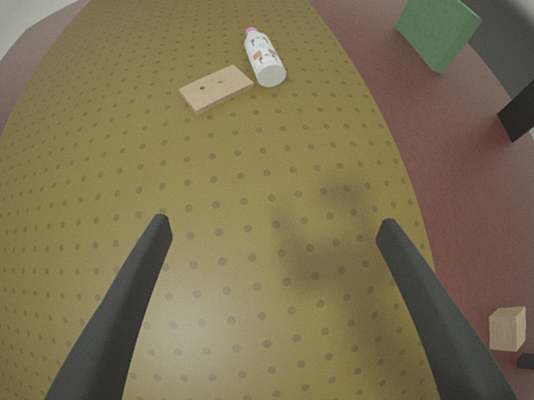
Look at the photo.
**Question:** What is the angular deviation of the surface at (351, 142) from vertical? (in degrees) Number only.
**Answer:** 90

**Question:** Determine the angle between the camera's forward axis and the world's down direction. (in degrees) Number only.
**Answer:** 20

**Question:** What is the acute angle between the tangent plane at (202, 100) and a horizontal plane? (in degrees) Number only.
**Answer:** 0

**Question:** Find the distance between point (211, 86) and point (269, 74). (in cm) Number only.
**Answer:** 11.4

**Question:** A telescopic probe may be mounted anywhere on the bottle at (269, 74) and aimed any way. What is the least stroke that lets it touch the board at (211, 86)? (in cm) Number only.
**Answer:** 0.9

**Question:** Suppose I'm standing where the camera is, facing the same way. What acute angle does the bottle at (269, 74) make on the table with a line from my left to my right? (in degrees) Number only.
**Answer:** 75

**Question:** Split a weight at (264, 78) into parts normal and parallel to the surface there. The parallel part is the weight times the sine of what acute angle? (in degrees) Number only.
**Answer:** 90

